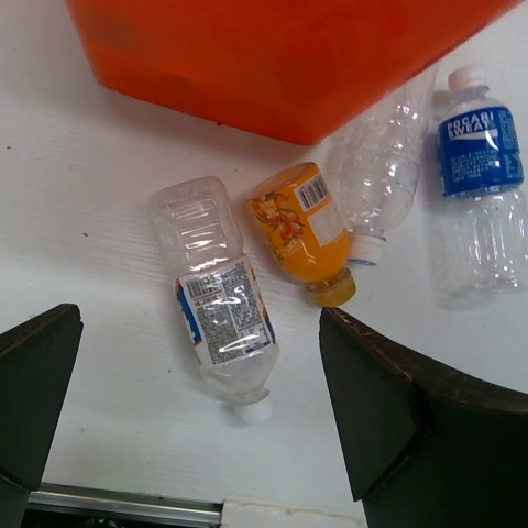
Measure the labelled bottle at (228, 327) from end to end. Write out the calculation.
True size ≈ 19.6 cm
Edge pixels: (181, 184), (260, 420)
Apparent size = √((260 - 181)² + (420 - 184)²) = 249 px
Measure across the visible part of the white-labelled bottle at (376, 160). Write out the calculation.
True size ≈ 6.7 cm
Edge pixels: (343, 154), (419, 169)
Apparent size = √((419 - 343)² + (169 - 154)²) = 77 px
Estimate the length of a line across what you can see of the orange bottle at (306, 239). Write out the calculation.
True size ≈ 5.8 cm
Edge pixels: (275, 254), (342, 223)
Apparent size = √((342 - 275)² + (254 - 223)²) = 74 px
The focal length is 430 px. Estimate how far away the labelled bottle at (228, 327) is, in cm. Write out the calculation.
Distance from the camera = focal length × true size / apparent size = 430 × 19.6 / 249 = 33.8 cm
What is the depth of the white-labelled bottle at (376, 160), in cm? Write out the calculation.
Distance from the camera = focal length × true size / apparent size = 430 × 6.7 / 77 = 37.4 cm
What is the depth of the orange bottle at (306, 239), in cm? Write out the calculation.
Distance from the camera = focal length × true size / apparent size = 430 × 5.8 / 74 = 33.7 cm
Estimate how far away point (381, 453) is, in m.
0.094
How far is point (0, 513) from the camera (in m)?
0.097
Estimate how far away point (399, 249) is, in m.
0.412
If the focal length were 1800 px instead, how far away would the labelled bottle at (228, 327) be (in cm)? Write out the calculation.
Distance from the camera = focal length × true size / apparent size = 1800 × 19.6 / 249 = 141.7 cm
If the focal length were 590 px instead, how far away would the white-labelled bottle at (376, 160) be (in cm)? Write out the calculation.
Distance from the camera = focal length × true size / apparent size = 590 × 6.7 / 77 = 51.3 cm
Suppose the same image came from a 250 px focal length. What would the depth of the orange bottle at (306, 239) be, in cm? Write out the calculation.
Distance from the camera = focal length × true size / apparent size = 250 × 5.8 / 74 = 19.6 cm
